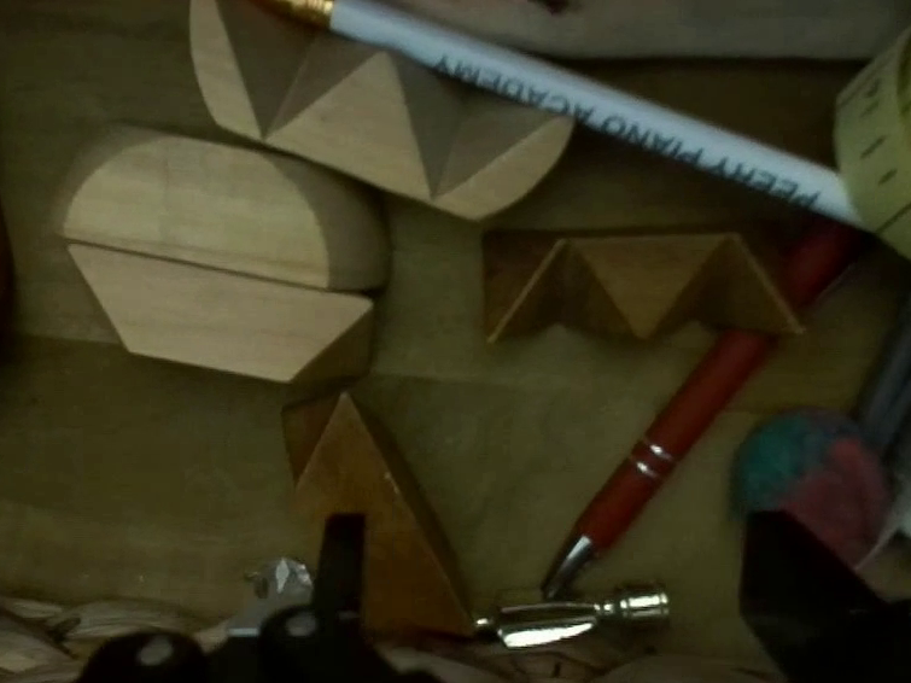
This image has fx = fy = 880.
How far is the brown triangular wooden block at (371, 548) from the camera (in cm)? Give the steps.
Actual size ~ 6.0 cm
Edge pixels: (295, 405), (416, 631)
Size in the image = sqrt((416 - 295)**2 + (631 - 405)**2) = 256 px
Depth = focal length * actual size / size in the image = 880 * 6.0 / 256 = 20.6 cm
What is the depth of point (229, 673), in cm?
11.7
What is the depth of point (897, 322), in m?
0.19
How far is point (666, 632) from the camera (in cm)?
22.2
